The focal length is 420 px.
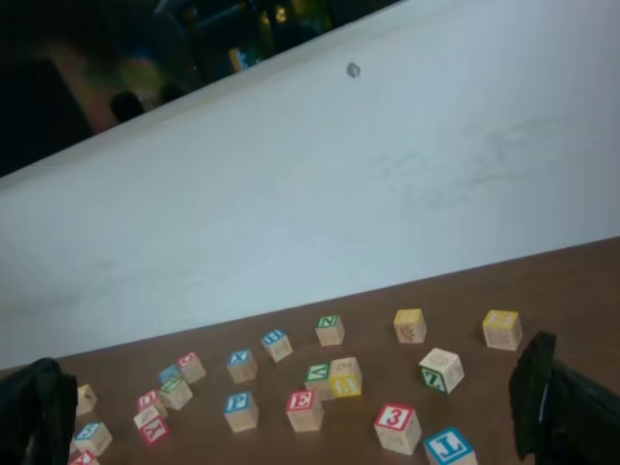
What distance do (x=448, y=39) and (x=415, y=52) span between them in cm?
4.2

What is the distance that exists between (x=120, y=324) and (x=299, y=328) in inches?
15.51

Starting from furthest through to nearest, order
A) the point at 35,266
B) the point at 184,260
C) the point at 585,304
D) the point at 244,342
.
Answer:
the point at 35,266, the point at 184,260, the point at 244,342, the point at 585,304

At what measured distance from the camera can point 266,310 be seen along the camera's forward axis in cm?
75.1

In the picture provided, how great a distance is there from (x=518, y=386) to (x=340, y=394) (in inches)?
16.89

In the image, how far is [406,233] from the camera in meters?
0.657

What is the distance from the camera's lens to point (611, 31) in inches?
20.59

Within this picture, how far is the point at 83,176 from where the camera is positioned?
0.697m

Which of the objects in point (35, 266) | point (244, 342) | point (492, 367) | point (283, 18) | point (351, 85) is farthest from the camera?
point (35, 266)

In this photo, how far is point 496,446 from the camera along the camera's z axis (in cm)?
38.2

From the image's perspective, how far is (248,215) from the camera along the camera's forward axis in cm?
68.2

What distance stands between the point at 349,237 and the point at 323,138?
0.525ft

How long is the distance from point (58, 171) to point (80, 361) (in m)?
0.395

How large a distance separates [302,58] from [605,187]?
44.3cm

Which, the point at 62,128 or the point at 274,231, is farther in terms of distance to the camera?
the point at 62,128

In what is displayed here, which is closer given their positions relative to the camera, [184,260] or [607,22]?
[607,22]

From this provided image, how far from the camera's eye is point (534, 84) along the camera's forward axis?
1.821 feet

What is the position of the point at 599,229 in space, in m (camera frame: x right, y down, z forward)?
(0.401, -0.005, 0.616)

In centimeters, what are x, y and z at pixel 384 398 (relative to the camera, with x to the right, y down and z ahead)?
(8.1, 18.5, 47.5)

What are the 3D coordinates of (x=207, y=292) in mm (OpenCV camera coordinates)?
(-188, 110, 753)

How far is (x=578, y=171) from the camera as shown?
1.935 feet

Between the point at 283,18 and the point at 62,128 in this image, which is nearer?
the point at 283,18

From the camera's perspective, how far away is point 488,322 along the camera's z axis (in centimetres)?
49.1
